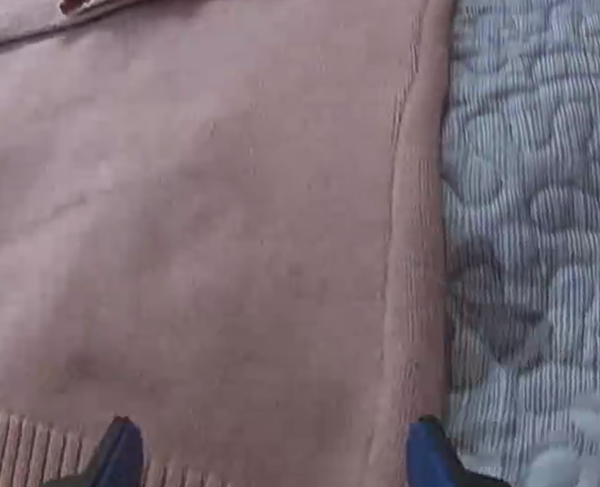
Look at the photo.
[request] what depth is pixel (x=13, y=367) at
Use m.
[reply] approximately 0.238 meters
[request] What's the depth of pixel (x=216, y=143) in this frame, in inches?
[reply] approximately 10.1 inches
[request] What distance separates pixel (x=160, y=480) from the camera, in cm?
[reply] approximately 19.8 centimeters
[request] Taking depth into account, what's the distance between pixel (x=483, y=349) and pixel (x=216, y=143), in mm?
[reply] approximately 150 millimeters
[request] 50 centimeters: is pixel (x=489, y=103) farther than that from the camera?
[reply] no
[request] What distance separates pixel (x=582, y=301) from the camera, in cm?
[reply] approximately 17.9 centimeters
